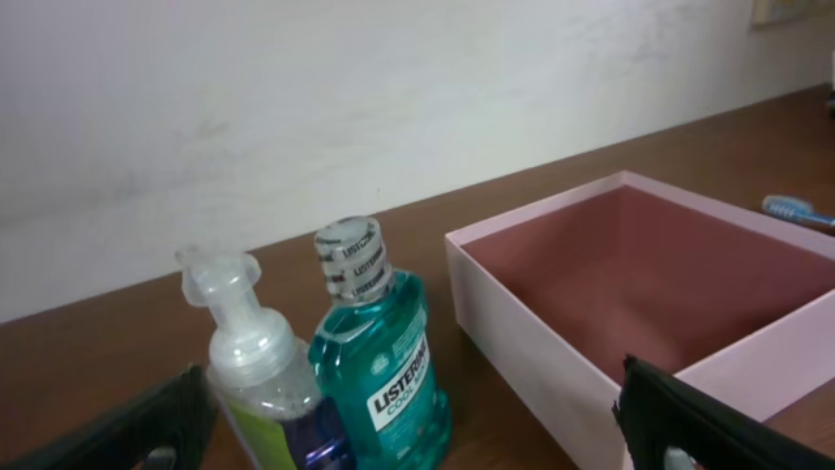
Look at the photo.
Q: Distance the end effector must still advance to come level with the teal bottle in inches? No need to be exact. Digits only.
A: 3
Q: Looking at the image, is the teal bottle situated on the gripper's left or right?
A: left
